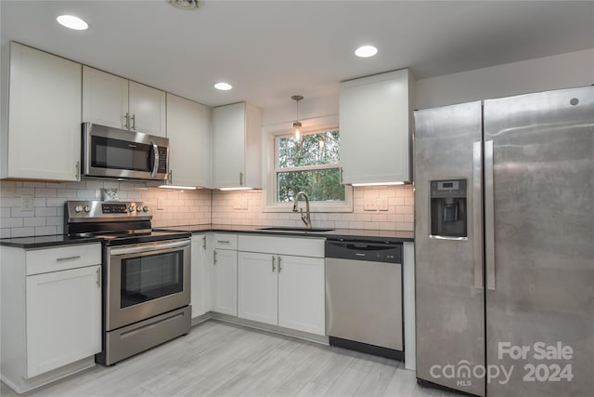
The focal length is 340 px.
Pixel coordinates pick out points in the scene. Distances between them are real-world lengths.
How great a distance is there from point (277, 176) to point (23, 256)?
95.7 inches

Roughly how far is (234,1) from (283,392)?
90.1 inches

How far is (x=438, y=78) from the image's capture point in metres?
2.97

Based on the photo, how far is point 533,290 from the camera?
1892 mm

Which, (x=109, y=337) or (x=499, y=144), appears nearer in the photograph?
(x=499, y=144)

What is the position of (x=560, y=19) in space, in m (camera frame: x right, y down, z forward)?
(1.57, -1.06, 2.05)

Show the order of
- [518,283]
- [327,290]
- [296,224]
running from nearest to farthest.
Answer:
[518,283]
[327,290]
[296,224]

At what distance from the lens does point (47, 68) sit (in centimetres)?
246

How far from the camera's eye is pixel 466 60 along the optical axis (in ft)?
8.67

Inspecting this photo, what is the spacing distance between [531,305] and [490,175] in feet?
2.46

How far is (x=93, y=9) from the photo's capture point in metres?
1.93

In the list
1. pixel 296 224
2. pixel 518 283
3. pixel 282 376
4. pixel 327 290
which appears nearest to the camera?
pixel 518 283

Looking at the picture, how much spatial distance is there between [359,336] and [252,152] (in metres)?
2.16

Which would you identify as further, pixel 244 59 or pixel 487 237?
pixel 244 59

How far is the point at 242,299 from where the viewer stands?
3258mm

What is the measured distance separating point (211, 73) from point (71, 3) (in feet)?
3.79

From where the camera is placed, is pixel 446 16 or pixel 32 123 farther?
pixel 32 123

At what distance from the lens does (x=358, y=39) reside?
2.30 metres

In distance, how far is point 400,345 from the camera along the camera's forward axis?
2.47 metres

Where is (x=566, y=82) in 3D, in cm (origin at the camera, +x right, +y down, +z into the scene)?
(198, -85, 253)

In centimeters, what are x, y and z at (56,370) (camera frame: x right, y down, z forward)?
(-160, 114, 229)

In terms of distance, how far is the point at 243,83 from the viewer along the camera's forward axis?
312 cm

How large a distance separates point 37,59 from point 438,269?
3.06 meters
